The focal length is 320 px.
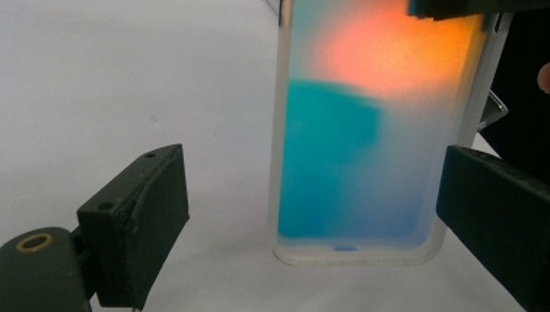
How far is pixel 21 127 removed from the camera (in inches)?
5.61

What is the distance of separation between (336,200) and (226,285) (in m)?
0.07

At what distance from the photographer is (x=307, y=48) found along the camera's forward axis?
0.345 feet

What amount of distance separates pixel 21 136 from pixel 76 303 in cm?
12.7

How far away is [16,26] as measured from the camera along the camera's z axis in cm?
17.0

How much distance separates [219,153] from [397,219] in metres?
0.10

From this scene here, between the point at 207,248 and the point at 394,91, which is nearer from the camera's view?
the point at 394,91

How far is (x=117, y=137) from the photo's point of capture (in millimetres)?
162

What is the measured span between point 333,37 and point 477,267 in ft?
0.78

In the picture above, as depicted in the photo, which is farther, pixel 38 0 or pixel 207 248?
pixel 38 0

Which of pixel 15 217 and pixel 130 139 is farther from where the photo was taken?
pixel 130 139

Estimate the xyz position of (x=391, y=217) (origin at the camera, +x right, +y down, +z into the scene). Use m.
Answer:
(0.051, 0.027, 0.138)

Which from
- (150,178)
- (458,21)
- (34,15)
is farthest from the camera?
(34,15)

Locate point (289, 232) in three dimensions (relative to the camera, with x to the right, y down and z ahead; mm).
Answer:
(6, 33, 136)

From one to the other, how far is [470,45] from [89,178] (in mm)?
164

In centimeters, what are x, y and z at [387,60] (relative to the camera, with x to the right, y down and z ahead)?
(3.9, -3.3, 10.9)

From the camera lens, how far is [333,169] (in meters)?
0.12

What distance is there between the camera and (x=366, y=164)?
0.12 metres

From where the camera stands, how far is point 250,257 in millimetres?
160

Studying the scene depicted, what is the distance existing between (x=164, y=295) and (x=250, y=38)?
21.3cm

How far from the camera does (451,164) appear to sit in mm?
95

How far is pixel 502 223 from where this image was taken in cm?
7.8

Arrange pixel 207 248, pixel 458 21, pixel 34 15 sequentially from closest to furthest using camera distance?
1. pixel 458 21
2. pixel 207 248
3. pixel 34 15
